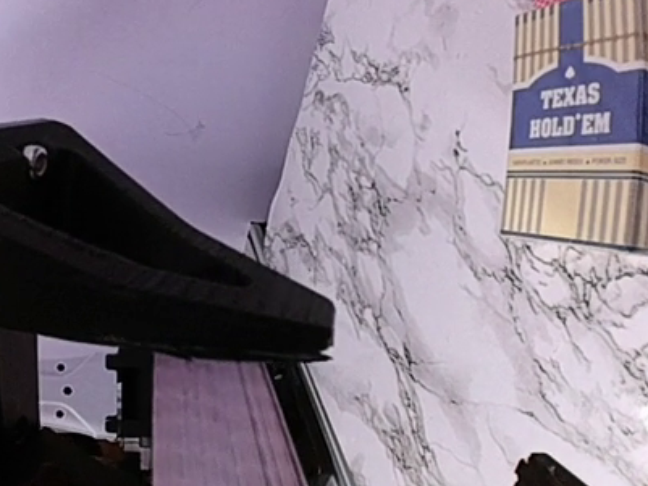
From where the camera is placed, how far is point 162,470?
0.052 meters

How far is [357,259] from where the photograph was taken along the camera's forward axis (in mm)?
370

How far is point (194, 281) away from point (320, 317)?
20 mm

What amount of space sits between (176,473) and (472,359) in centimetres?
21.8

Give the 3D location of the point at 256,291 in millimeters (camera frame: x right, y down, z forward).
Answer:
(-10, 7, 85)

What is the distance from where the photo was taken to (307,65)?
52.9 cm

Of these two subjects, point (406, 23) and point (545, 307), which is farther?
point (406, 23)

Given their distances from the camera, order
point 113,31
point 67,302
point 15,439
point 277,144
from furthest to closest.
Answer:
1. point 277,144
2. point 113,31
3. point 15,439
4. point 67,302

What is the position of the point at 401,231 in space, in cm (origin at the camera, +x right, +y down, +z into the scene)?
(4.5, -0.6, 32.3)

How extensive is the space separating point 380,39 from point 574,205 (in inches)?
8.97

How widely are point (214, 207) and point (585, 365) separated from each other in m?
0.476

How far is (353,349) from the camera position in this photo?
14.39 inches

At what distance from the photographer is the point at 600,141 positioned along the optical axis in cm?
16.7

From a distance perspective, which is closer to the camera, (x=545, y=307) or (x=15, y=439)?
(x=15, y=439)

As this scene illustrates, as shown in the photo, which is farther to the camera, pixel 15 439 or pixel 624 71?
pixel 624 71

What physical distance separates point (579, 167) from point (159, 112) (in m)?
0.441

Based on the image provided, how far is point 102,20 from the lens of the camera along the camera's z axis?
45.4 centimetres

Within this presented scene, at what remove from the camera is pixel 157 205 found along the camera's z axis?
10.4cm

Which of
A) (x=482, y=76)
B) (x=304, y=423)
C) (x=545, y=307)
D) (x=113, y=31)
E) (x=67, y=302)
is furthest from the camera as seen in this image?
(x=113, y=31)

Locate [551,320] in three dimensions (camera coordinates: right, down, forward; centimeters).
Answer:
(9.0, 3.1, 20.7)

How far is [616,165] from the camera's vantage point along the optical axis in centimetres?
16.0

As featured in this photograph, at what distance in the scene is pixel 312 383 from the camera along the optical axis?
0.425 m

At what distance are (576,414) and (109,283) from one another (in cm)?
18.1
